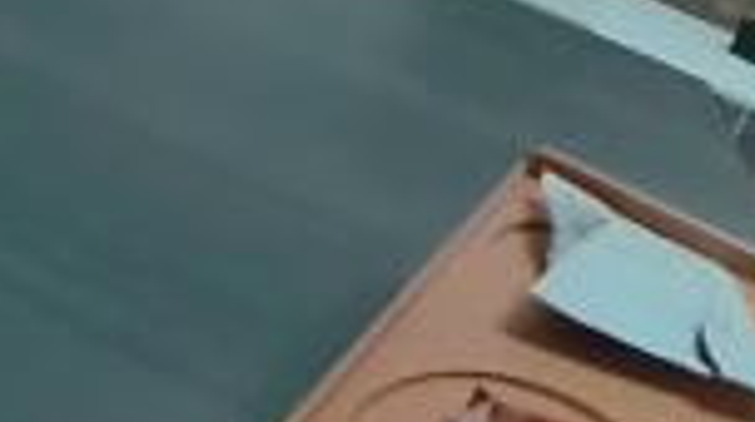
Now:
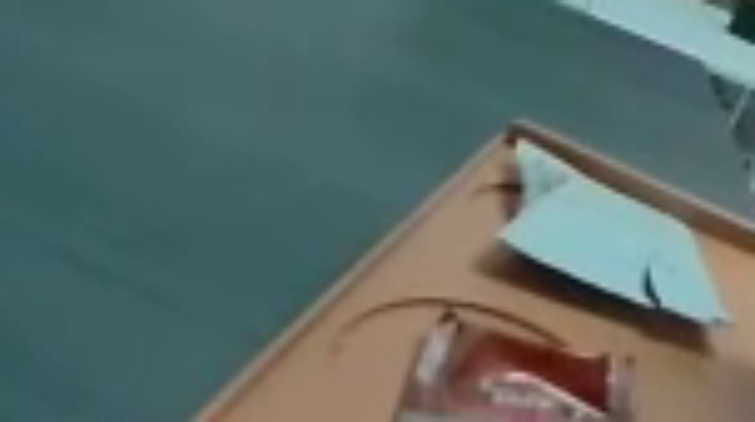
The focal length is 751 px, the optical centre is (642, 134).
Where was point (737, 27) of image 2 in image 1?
[739, 47]
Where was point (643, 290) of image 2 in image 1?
[697, 354]
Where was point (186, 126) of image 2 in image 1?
[166, 145]
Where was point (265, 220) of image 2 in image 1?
[252, 255]
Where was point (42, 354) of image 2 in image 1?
out of view
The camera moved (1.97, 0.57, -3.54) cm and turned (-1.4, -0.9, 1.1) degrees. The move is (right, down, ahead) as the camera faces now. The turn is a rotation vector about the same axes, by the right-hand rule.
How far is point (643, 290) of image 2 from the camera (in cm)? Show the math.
In image 1: (697, 354)
Lens distortion: small
Corrected for the turn = (697, 354) rotated by (1.4, 0.9, -1.1) degrees = (712, 333)
Disparity in x = 712 - 643 = 69 px
Pixels from centre = 712 - 642 = 70 px
Depth = (focal length * move right - pixels from centre * move ahead) / disparity = (751 * 1.97 - 70 * (-3.54)) / 69 = (1479.47 - (-247.8)) / 69 = 1727.27 / 69 = 25.0 cm
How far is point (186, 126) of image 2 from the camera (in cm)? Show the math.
In image 1: (166, 145)
Lens distortion: too large to triangulate
Depth by eye: about 37.4 cm
